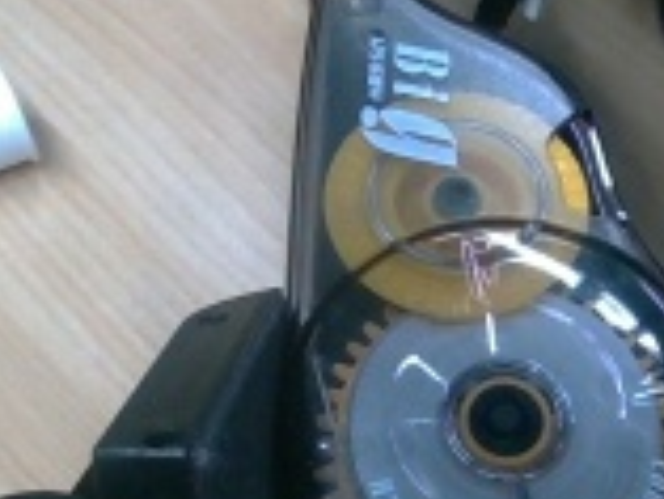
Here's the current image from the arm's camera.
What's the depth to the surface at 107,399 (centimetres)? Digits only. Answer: 22.3
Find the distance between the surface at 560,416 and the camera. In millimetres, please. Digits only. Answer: 86
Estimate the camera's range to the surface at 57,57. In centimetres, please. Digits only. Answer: 28.9
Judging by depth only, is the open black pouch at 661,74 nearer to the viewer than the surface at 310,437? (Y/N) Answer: N
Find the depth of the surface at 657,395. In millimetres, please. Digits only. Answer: 86
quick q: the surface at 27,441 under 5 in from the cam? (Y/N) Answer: N
